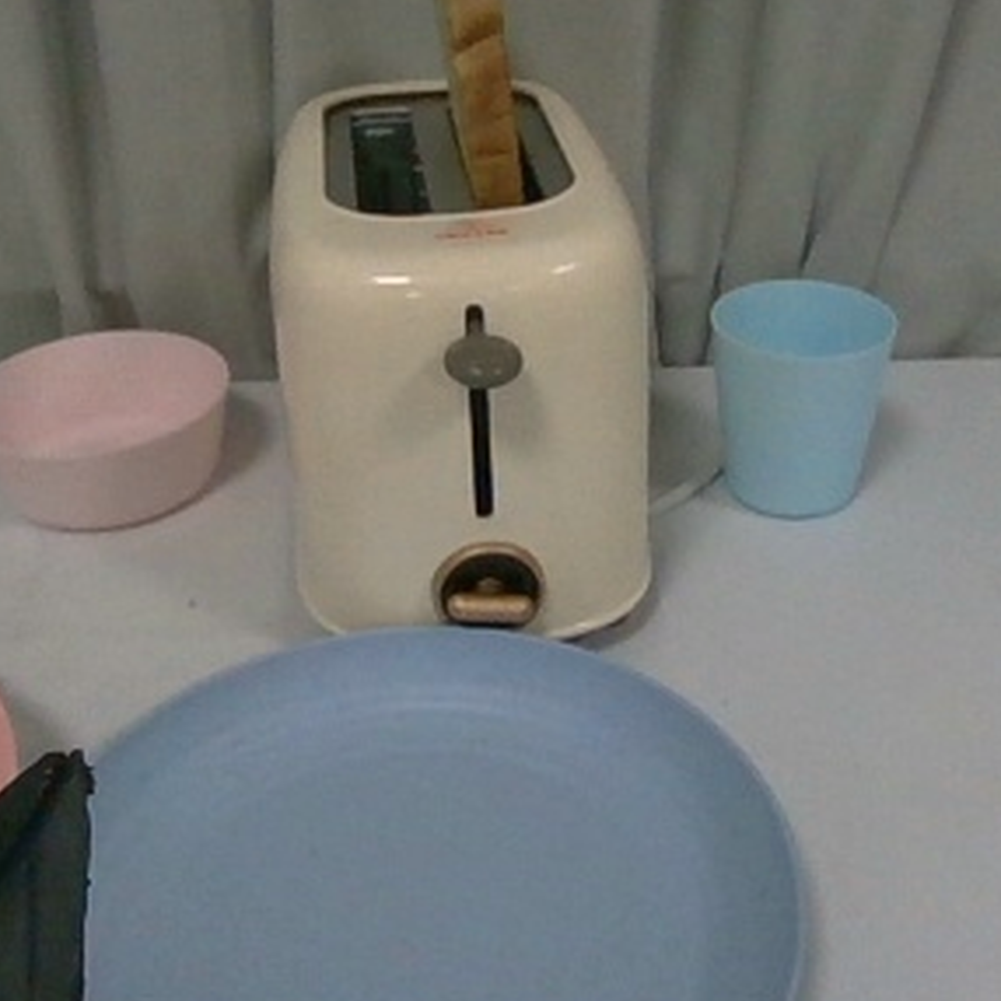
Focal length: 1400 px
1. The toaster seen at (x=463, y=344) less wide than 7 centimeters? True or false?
false
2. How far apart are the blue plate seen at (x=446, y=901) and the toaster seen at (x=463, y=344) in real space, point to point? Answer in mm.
170 millimeters
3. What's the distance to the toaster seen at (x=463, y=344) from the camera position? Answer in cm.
43.8 centimeters
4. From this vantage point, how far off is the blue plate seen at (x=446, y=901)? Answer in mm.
420 millimeters
